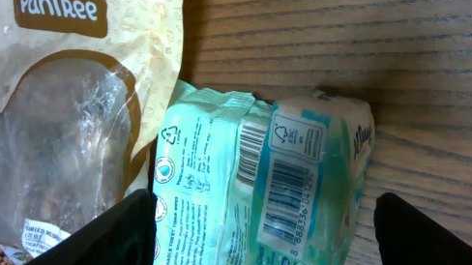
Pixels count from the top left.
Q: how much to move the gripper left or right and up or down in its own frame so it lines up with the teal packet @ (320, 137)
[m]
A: 0.014 right, 0.021 up
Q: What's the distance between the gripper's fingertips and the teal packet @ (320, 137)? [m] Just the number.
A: 0.026
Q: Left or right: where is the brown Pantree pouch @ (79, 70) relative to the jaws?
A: left
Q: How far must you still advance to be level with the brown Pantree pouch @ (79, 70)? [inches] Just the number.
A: 2.9
